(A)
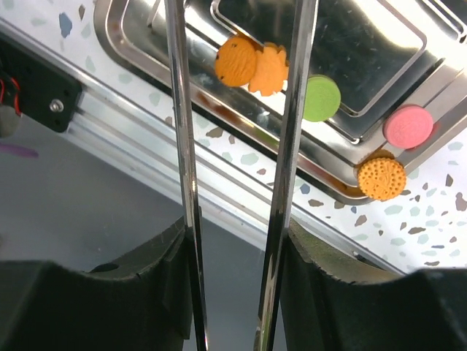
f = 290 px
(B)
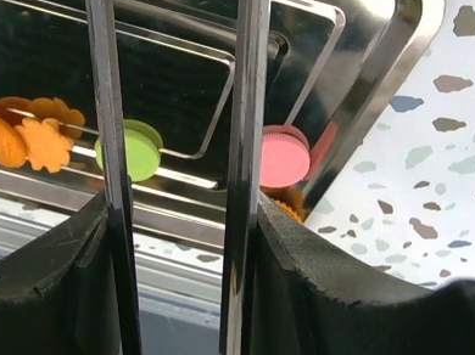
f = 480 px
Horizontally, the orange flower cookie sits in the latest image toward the left.
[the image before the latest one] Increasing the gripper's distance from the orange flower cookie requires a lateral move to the left.
